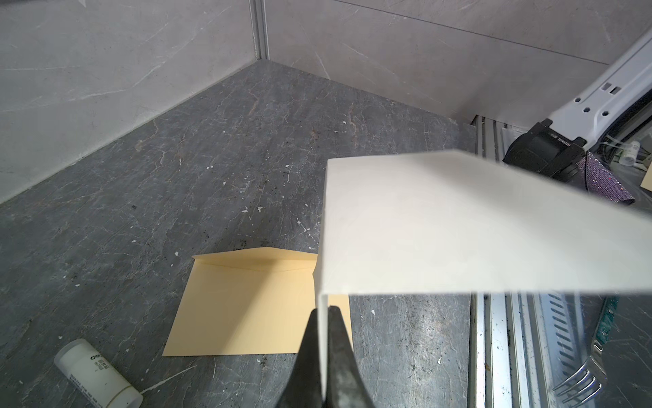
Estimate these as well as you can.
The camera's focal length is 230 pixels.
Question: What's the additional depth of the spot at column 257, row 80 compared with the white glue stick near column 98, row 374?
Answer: 45.3 centimeters

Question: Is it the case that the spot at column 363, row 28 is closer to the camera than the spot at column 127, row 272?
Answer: no

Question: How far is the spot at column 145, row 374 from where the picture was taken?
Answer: 24.7 centimeters

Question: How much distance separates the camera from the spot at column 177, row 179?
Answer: 41.9 centimeters

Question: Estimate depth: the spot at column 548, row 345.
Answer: 30.0 centimeters

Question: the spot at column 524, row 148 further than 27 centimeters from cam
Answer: yes

